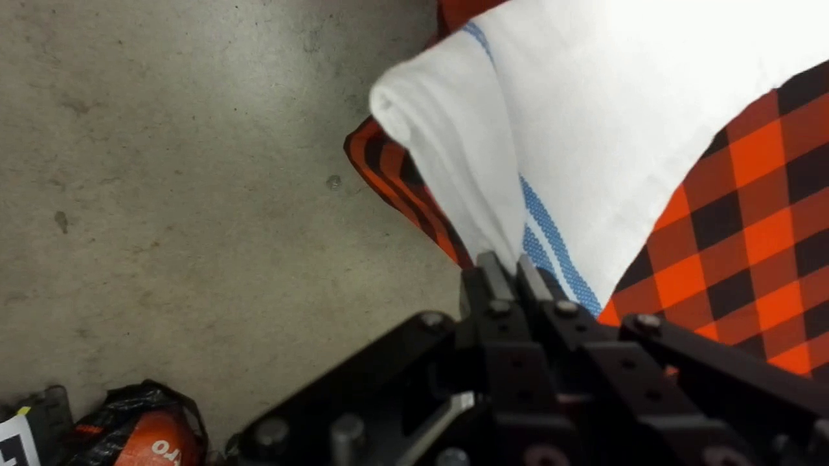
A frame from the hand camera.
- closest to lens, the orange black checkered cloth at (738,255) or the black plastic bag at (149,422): The orange black checkered cloth
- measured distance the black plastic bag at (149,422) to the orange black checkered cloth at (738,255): 130.7 cm
